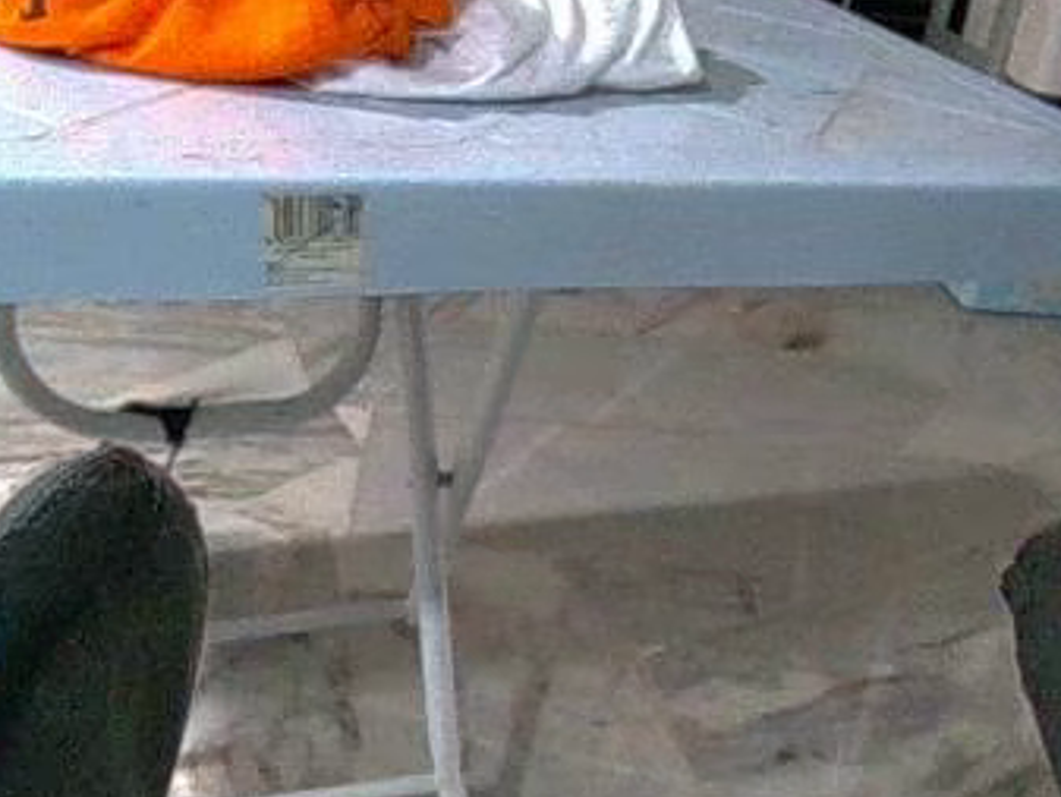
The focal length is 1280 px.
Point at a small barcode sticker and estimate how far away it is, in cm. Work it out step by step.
Position in the image: (310, 225)
Endpoints: (314, 193), (314, 291)
Size in the image = 291 − 193 = 98 px
Physical size ≈ 3.2 cm
Distance = focal length × physical size ÷ size in the image = 1280 × 3.2 ÷ 98 = 41.8 cm
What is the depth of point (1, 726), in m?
0.065
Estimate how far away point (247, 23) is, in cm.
46.8
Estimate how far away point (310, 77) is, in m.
0.483
